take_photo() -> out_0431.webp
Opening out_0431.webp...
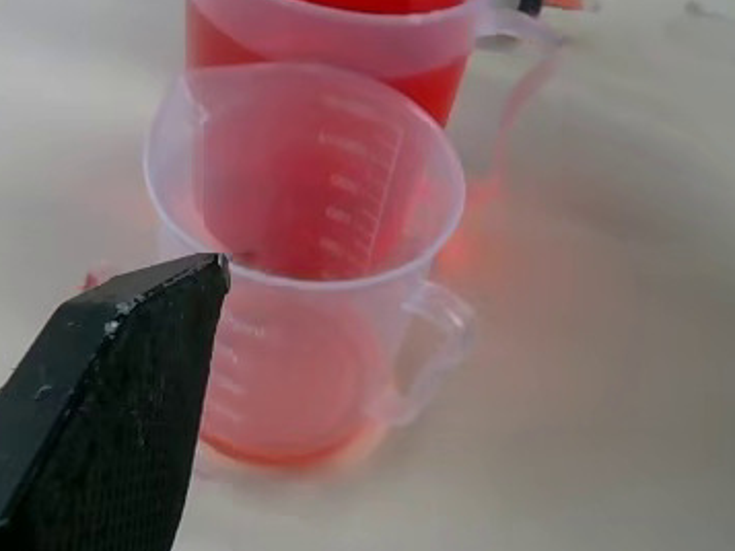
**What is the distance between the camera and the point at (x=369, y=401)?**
It's 9.2 in away.

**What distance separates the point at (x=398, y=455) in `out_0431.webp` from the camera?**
Close to 9.5 in.

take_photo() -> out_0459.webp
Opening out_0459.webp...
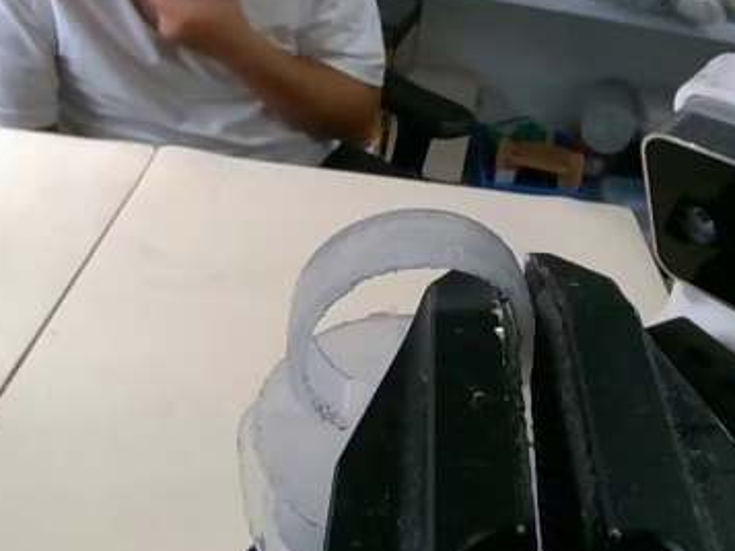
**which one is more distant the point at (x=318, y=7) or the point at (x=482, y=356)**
My answer is the point at (x=318, y=7).

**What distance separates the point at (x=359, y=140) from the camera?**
I'd say 39.6 in.

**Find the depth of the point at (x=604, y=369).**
2.8 in or so.

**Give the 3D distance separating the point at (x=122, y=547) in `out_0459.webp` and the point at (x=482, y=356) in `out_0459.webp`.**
Roughly 12.4 in.

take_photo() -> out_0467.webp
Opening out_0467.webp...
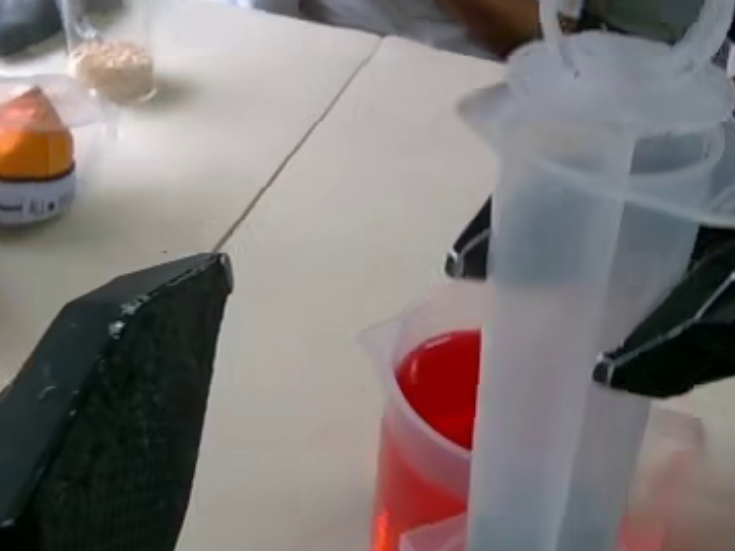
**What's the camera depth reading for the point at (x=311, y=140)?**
Somewhere near 22.8 in.

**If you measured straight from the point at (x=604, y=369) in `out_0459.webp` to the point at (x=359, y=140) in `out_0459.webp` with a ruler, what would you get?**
Best guess: 37.5 in.

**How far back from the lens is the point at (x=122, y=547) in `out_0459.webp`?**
Somewhere near 13.8 in.

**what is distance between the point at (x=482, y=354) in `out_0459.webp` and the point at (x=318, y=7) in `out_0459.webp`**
The distance is about 35.4 in.

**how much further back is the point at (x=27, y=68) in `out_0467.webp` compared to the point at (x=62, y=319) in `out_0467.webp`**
21.3 in, approximately.

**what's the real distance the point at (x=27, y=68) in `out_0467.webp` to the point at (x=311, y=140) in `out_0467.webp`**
I get 9.0 in.

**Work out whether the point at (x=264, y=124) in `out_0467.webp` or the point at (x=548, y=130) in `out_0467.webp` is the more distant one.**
My answer is the point at (x=264, y=124) in `out_0467.webp`.

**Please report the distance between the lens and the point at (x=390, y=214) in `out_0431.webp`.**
About 9.1 in from the camera.

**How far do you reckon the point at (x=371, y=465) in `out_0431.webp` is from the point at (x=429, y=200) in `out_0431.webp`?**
3.1 in

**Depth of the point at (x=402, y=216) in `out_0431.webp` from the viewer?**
Somewhere near 9.0 in.

